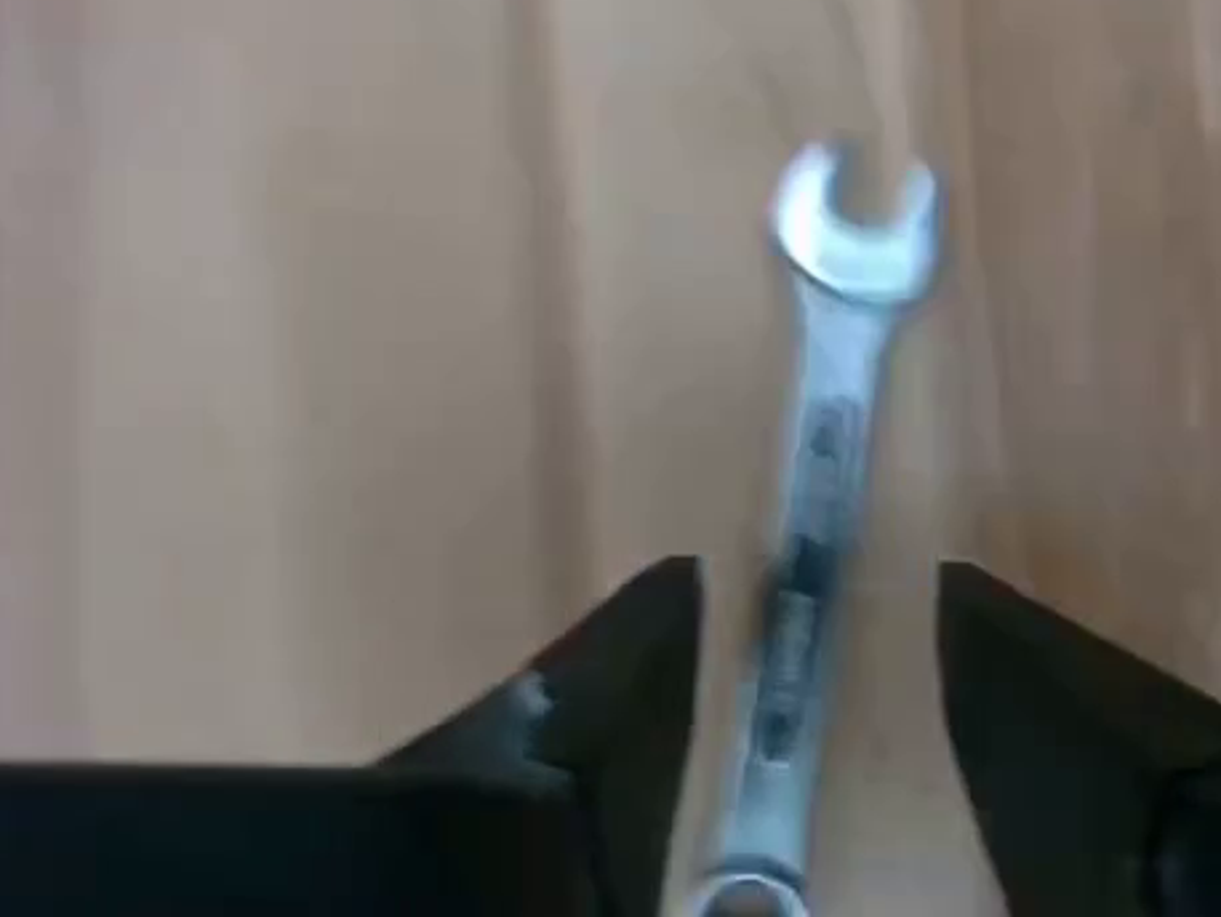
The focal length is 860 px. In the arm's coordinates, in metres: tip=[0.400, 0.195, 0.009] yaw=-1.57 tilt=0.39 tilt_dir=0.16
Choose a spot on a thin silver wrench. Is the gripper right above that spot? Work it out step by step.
Thin silver wrench: pixel (817, 494)
Going straight down, the gripper lands at: (821, 574)
Error right in the image: about -0.001 m
Error up in the image: about 0.011 m
Image right, in the arm's axes = (cos(yaw), sin(yaw)) = (cos(-1.57), sin(-1.57)) = (0.001, -1.000)
Image up, in the arm's axes = (-sin(yaw), cos(yaw)) = (1.000, 0.001)
Move = error right * image right + error up * image up = -0.001 * (0.001, -1.000) + 0.011 * (1.000, 0.001) = (0.011, 0.001) m
Target = tip + move = (0.400, 0.195) + (0.011, 0.001) = (0.411, 0.196) m
Distance to move = sqrt(0.011^2 + 0.001^2) = 0.011 m
Lined up (within 0.02 m)? 0.011 < 0.02, so yes
